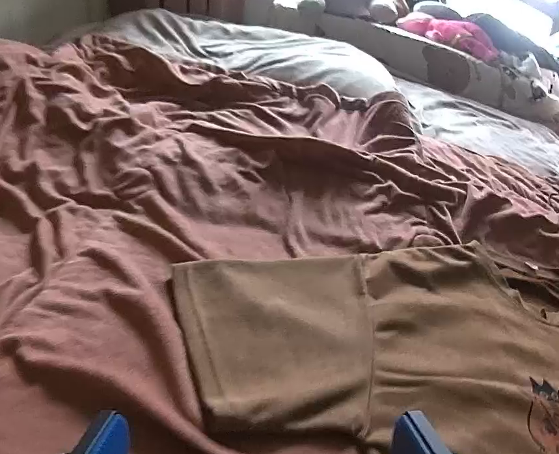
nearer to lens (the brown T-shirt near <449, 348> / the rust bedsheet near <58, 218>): the brown T-shirt
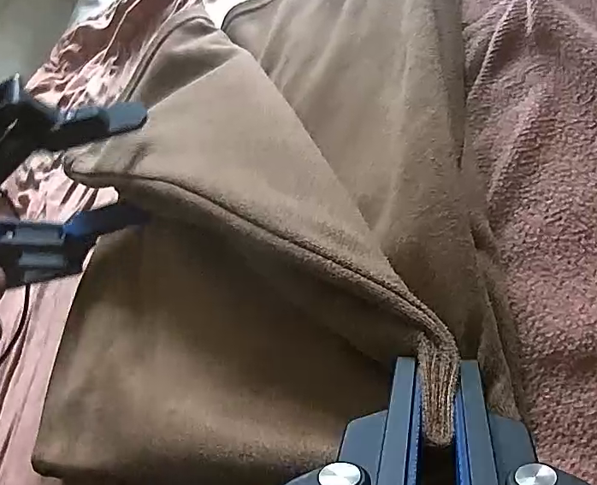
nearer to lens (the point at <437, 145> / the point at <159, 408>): the point at <437, 145>
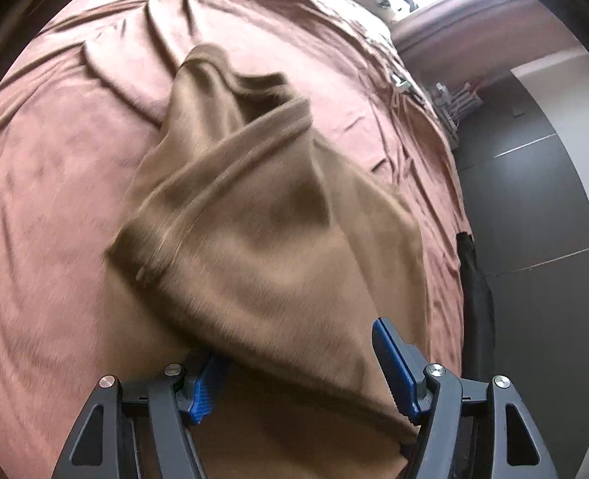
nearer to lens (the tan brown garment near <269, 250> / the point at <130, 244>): the point at <130, 244>
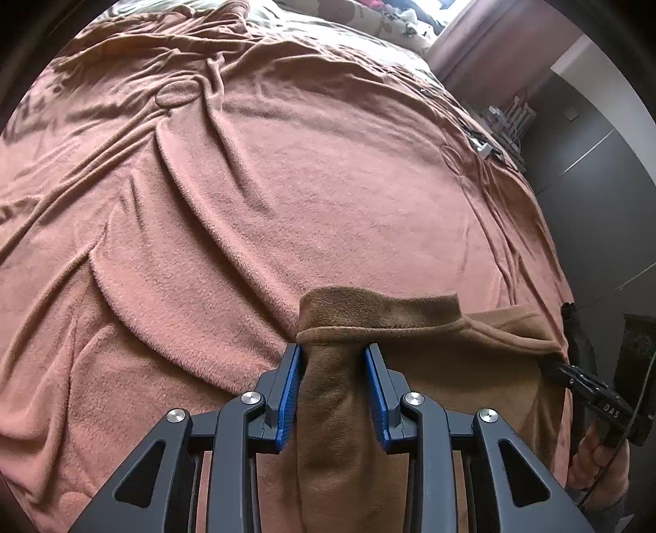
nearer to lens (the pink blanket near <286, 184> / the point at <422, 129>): the pink blanket near <286, 184>
